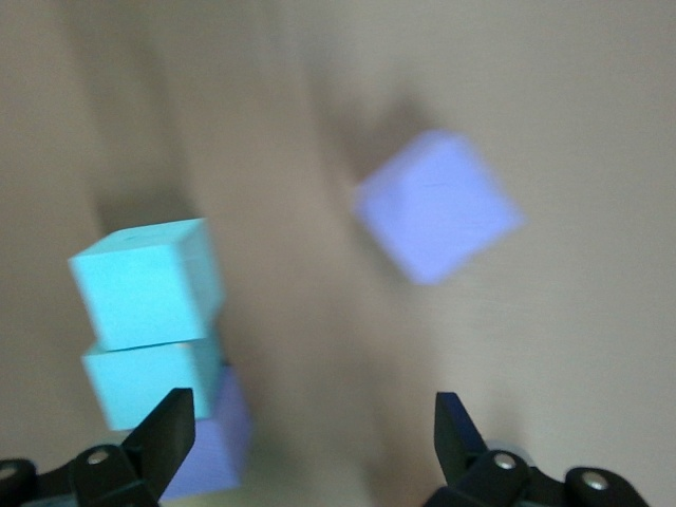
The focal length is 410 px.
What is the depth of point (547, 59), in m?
0.24
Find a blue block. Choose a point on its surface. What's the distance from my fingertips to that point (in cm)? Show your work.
Where the fingertips would meet: pixel (315, 412), depth ≈ 16.4 cm
Blue block: pixel (149, 279), depth ≈ 23.6 cm
Ahead = object depth − fingertip depth = 23.6 − 16.4 = 7.2 cm
Right of the fingertips ≈ -10.1 cm
Down from the fingertips ≈ -5.0 cm
Distance = √(ahead² + right² + down²) = √(7.2² + (-10.1)² + (-5.0)²) = 13.4 cm
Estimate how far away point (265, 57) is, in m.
0.24
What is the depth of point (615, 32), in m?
0.23
